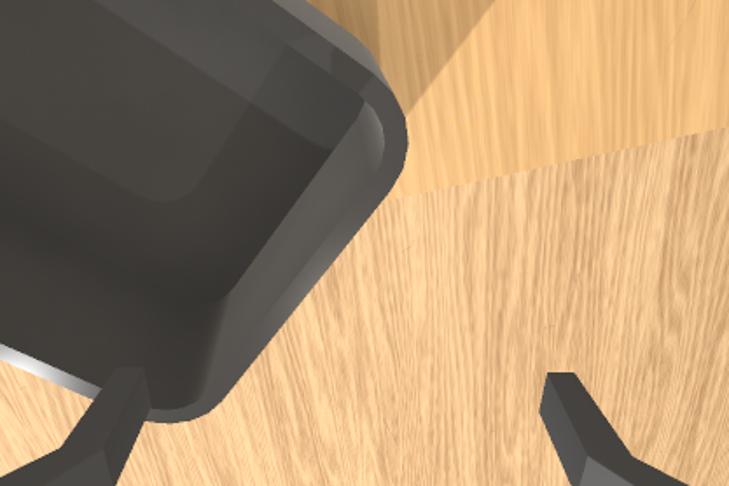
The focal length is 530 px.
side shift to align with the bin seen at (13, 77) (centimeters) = left 12
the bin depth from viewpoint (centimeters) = 20
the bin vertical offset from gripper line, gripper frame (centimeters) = up 5
